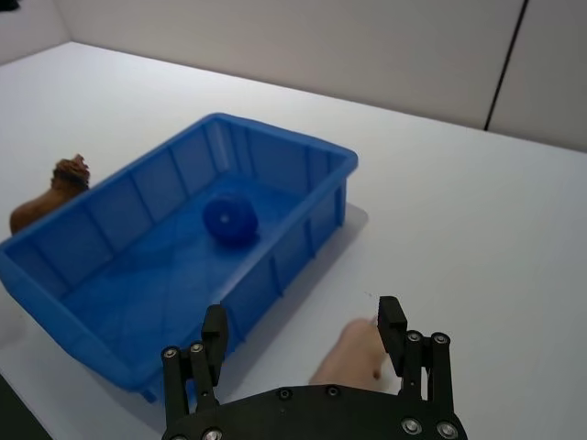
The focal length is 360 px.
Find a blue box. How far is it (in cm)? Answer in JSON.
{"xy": [119, 272], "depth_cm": 32.6}
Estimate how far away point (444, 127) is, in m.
0.458
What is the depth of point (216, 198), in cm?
32.2
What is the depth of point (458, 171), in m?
0.394
